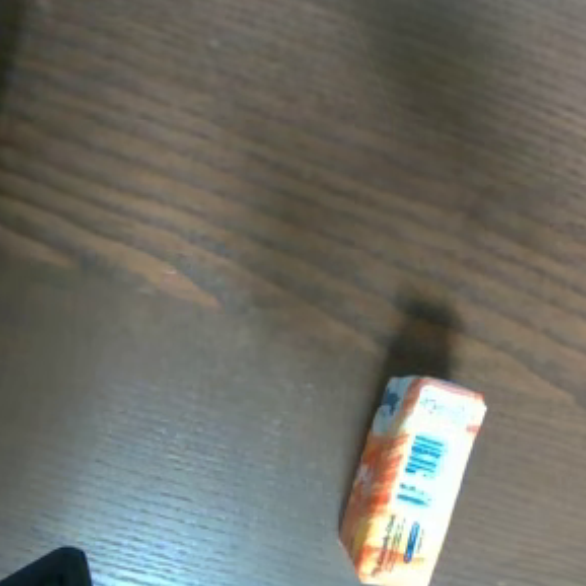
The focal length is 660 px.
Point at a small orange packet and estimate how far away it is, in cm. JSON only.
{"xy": [428, 416], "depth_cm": 23.2}
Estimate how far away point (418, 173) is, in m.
0.290
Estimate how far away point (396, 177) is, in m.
0.288
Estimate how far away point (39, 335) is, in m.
0.265
